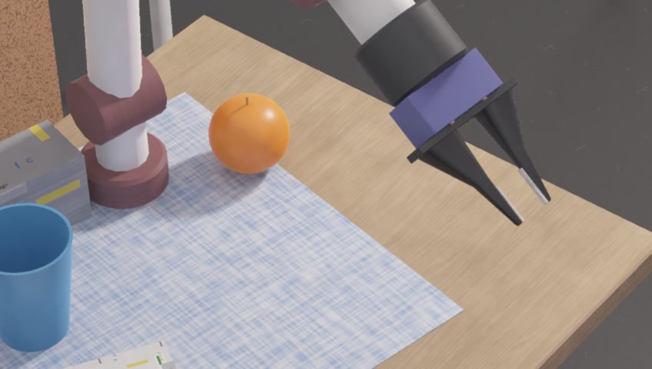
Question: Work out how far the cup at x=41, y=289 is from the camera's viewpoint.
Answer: 182cm

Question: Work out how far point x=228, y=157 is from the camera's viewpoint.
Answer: 202cm

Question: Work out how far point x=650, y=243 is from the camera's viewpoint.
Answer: 197cm

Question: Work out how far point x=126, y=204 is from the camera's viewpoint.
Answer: 201cm

